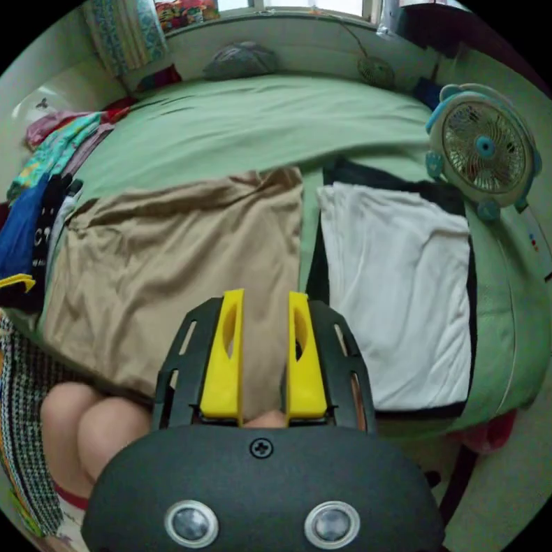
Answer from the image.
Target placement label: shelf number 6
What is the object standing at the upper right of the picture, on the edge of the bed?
It is an electric fan.

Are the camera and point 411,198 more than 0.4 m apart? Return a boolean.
false

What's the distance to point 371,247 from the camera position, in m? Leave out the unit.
0.256

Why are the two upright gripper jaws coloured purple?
The gripper jaws are not purple; they are yellow.

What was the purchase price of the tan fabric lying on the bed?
The photo cannot show that.

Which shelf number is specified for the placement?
The specified placement is shelf number 6.

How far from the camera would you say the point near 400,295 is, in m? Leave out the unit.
0.231

